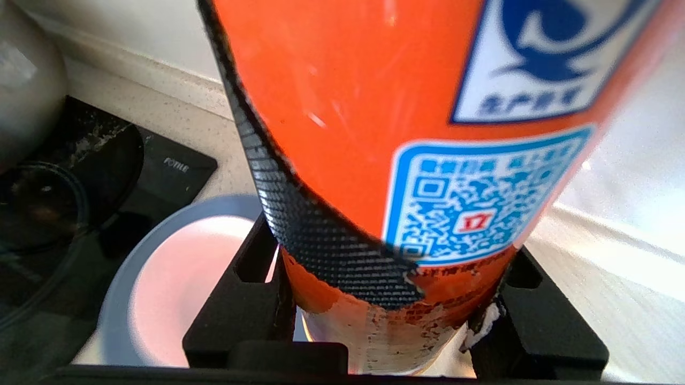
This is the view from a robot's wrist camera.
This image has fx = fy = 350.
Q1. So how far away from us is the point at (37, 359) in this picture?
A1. 0.292 metres or so.

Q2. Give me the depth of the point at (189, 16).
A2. Around 0.321 metres.

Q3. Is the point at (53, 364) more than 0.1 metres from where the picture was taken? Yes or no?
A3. Yes.

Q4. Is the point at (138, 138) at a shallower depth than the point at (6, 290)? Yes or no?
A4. No.

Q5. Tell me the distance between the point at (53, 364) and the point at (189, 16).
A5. It comes to 0.328 metres.

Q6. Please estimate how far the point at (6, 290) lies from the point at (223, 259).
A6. About 0.219 metres.

